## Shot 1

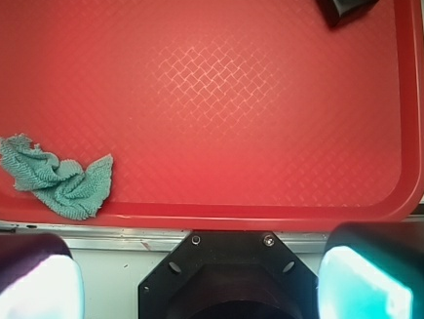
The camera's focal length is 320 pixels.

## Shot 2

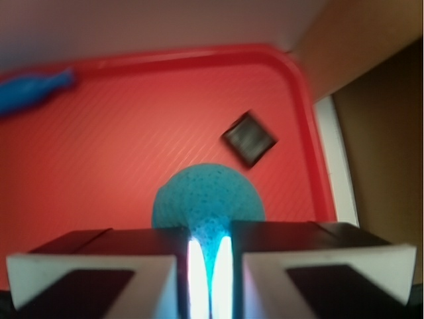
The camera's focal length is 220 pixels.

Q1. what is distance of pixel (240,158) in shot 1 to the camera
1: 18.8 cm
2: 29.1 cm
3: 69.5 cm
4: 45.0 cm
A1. 2

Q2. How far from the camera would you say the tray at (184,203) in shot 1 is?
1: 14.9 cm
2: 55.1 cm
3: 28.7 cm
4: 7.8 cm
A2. 3

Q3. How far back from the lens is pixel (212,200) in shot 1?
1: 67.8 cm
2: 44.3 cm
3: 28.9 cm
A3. 3

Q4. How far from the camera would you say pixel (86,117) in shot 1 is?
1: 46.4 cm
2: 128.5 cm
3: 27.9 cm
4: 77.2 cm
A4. 3

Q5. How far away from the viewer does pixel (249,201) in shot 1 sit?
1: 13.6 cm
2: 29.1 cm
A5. 2

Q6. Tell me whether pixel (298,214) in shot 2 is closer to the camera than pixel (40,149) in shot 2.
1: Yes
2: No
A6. 2

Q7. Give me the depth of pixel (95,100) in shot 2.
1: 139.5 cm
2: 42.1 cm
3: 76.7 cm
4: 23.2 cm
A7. 4

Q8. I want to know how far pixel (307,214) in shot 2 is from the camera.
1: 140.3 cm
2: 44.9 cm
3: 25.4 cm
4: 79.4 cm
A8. 3

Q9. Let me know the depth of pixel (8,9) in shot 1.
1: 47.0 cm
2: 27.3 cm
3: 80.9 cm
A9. 2

